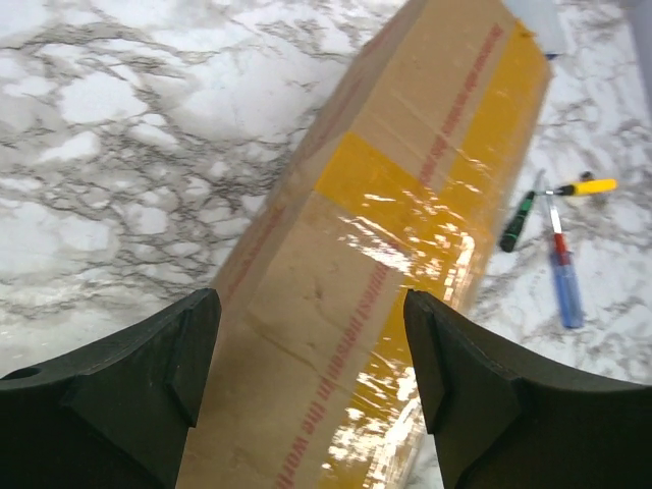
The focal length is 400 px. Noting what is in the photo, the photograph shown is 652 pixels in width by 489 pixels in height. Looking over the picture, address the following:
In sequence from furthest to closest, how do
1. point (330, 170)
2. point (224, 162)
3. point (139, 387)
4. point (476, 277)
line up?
point (224, 162)
point (476, 277)
point (330, 170)
point (139, 387)

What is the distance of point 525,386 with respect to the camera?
63mm

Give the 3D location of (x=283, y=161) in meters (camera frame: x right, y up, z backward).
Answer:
(-0.041, 0.079, -0.358)

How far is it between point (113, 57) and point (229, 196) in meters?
0.137

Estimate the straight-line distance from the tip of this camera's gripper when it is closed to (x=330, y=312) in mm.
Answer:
54

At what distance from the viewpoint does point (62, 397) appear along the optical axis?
62 millimetres

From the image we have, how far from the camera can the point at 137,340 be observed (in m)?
0.093

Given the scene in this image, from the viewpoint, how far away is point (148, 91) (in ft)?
1.030

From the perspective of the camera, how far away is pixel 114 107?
30.1 centimetres

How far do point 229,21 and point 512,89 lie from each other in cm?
24.9

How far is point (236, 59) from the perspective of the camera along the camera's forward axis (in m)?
0.352

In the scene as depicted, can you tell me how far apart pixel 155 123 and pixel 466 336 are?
0.985 feet

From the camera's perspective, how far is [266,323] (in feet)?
0.609

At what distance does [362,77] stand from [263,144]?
0.112m

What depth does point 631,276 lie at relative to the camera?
58.5 cm

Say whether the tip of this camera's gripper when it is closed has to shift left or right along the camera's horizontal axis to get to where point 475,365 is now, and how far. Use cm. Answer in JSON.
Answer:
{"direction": "right", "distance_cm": 3.7}

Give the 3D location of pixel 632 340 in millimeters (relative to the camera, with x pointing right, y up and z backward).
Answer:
(431, -130, -562)

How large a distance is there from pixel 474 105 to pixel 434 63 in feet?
0.129

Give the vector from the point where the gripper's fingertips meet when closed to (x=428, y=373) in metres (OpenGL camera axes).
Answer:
(0.036, -0.018, 0.030)

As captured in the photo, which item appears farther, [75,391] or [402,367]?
[402,367]

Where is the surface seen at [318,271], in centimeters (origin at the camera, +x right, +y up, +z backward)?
(-0.6, -1.1, -20.1)

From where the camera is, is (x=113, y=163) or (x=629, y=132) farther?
(x=629, y=132)

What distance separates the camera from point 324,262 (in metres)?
0.204

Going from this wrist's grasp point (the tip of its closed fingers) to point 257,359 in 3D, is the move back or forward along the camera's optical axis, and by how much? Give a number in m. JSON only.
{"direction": "forward", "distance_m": 0.032}

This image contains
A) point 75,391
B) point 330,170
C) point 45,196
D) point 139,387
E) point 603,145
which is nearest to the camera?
point 75,391

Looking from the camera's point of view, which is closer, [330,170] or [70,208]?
[330,170]

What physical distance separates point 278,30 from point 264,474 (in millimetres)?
368
